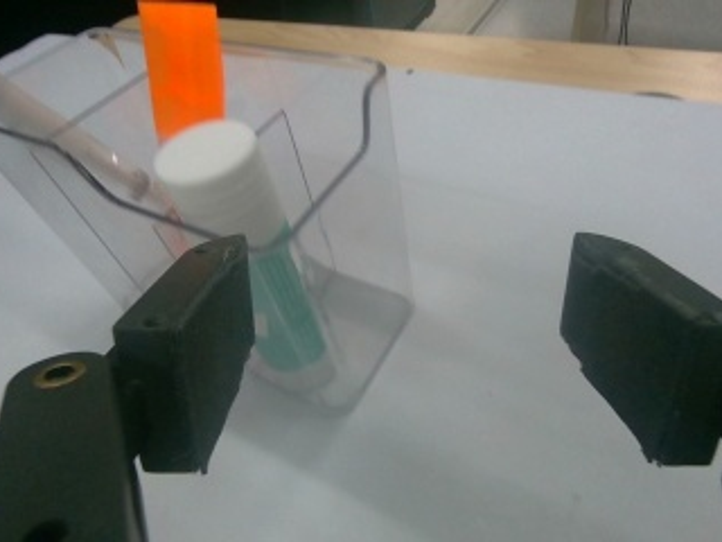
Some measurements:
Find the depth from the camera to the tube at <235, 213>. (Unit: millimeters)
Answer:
121 millimeters.
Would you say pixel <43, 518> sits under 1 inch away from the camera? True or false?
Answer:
False.
